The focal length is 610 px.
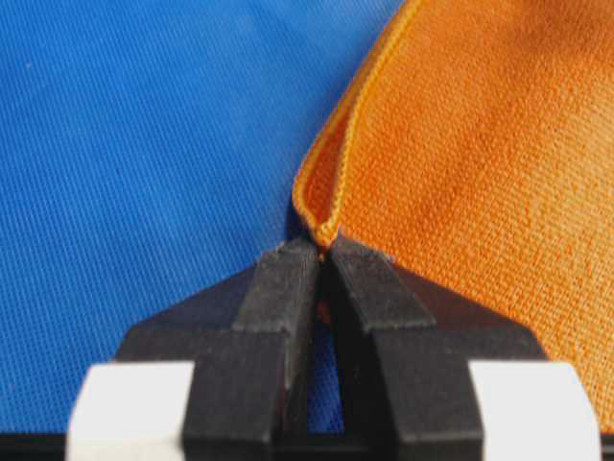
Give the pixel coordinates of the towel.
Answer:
(480, 145)

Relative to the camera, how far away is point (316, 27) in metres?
0.181

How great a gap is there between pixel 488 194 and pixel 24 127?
12.8 centimetres

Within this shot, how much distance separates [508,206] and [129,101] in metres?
0.108

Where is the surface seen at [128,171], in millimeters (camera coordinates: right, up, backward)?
(-45, 15, -163)

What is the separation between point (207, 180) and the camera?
162mm

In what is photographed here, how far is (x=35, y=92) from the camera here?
0.172m

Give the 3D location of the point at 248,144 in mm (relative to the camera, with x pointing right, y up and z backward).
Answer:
(-13, 22, -166)

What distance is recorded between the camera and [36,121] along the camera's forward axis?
0.169m

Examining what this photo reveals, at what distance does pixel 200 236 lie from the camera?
6.16 inches

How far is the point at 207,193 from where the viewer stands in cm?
16.1

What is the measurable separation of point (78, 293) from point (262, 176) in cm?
5.5

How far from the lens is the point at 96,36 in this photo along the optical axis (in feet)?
0.586

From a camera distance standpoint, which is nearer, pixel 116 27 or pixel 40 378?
pixel 40 378

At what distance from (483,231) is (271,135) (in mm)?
62

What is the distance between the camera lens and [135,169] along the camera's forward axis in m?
0.164
